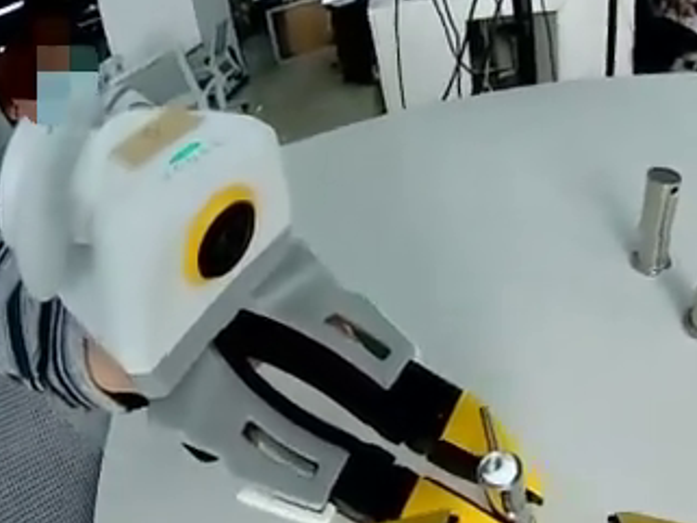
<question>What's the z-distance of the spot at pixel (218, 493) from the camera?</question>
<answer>0.21 m.</answer>
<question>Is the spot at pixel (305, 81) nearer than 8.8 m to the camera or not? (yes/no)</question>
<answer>Yes.</answer>
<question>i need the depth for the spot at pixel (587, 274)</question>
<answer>0.24 m.</answer>
